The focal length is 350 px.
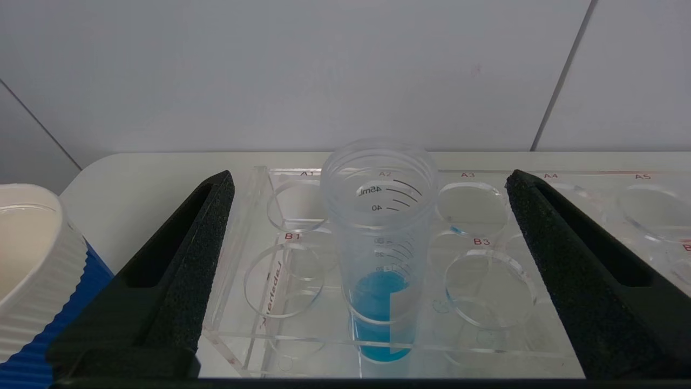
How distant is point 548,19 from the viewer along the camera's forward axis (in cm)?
19.7

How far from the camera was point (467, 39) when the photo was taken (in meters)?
0.210

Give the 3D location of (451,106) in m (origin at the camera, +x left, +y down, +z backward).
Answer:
(-0.077, -0.060, -0.245)

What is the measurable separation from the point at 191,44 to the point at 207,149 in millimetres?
95

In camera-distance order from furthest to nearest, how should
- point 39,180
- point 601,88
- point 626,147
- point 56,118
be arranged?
point 39,180, point 56,118, point 626,147, point 601,88

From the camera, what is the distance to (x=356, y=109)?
0.839ft

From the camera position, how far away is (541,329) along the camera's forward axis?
17.8 centimetres

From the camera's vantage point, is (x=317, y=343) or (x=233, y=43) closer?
(x=317, y=343)

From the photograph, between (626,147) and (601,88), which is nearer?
(601,88)

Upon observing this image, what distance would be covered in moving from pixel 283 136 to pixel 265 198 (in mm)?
128

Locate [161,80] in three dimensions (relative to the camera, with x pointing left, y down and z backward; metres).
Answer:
(0.132, -0.081, -0.252)

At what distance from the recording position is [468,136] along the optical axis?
0.866 ft

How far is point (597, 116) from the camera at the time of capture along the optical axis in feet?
0.791

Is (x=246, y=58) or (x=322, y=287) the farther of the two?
(x=246, y=58)

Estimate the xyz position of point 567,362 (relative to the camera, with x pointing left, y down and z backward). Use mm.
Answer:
(-113, 86, -173)

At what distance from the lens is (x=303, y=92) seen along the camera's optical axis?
249 millimetres

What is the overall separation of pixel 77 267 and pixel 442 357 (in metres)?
0.174

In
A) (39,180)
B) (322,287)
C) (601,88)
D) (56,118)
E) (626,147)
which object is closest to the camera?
(322,287)

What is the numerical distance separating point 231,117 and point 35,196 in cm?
14.7

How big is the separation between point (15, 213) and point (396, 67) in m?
0.214

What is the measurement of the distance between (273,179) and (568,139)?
0.222 meters

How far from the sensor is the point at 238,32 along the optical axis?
0.221 m

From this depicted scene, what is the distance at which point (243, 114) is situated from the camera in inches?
10.59
